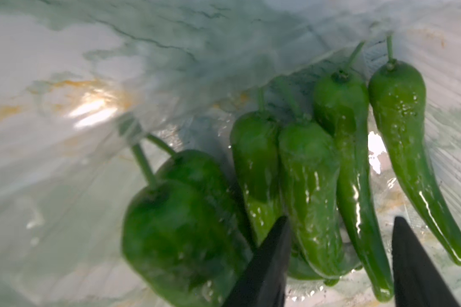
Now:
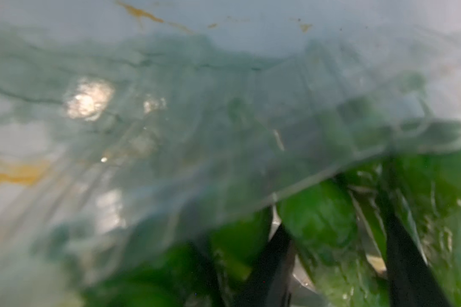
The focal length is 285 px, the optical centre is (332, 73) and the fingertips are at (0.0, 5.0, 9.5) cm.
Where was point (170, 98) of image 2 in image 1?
[230, 44]
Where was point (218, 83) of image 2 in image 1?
[266, 35]
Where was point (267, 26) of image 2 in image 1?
out of view
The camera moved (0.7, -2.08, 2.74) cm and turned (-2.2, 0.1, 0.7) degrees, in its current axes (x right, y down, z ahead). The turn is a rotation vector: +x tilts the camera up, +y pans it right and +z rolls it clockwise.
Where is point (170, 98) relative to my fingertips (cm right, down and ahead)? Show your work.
Match in image 1: (230, 44)
Lens distortion: small
Corrected for the turn = (230, 44) rotated by (2.2, -0.1, -0.7) degrees = (229, 34)
Disparity in y = 34 - 98 = -64 px
Pixels from centre = 34 - 73 = -39 px
Depth = (focal length * move down - pixels from centre * move ahead) / disparity = (285 * (-2.08) - (-39) * 2.74) / (-64) = (-592.8 - (-106.86)) / (-64) = -485.94 / (-64) = 7.6 cm
Right of the camera = (x - centre x) * depth / focal length = (170 - 332) * 7.6 / 285 = -4.3 cm
Down from the camera = (y - centre y) * depth / focal length = (98 - 73) * 7.6 / 285 = 0.7 cm
Offset = (right, down, depth) - fingertips = (-4.3, 0.7, 7.6) - (0.0, 5.0, 9.5) = (-4.3, -4.3, -1.9) cm
Is that point where the fingertips would close? no
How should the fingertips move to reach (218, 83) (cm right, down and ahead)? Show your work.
Match in image 1: (266, 35)
Lens distortion: small
Corrected for the turn = (266, 35) rotated by (2.2, -0.1, -0.7) degrees = (265, 25)
Disparity in y = 25 - 83 = -58 px
Pixels from centre = 25 - 73 = -48 px
Depth = (focal length * move down - pixels from centre * move ahead) / disparity = (285 * (-2.08) - (-48) * 2.74) / (-58) = (-592.8 - (-131.52)) / (-58) = -461.28 / (-58) = 8.0 cm
Right of the camera = (x - centre x) * depth / focal length = (218 - 332) * 8.0 / 285 = -3.2 cm
Down from the camera = (y - centre y) * depth / focal length = (83 - 73) * 8.0 / 285 = 0.3 cm
Offset = (right, down, depth) - fingertips = (-3.2, 0.3, 8.0) - (0.0, 5.0, 9.5) = (-3.2, -4.7, -1.5) cm
Is that point where the fingertips would close? no
